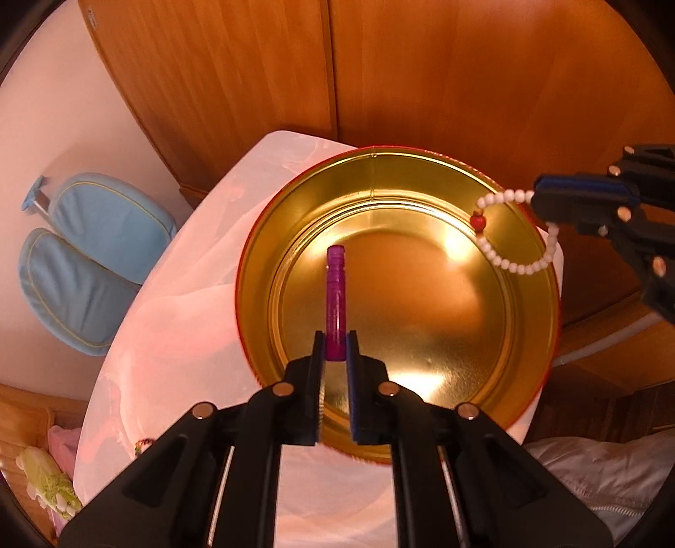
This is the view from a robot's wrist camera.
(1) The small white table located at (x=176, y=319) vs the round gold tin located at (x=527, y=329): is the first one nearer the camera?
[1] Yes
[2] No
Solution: 2
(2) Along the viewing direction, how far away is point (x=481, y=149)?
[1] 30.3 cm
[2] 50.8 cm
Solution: 1
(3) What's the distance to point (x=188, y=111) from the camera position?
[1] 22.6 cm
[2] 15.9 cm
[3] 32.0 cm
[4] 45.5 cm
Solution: 4
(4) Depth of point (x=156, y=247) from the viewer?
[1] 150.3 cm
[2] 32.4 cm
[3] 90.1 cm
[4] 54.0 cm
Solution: 4
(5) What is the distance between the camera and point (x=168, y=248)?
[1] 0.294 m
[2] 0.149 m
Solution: 1
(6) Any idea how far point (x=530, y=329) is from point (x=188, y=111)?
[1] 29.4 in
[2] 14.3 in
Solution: 1
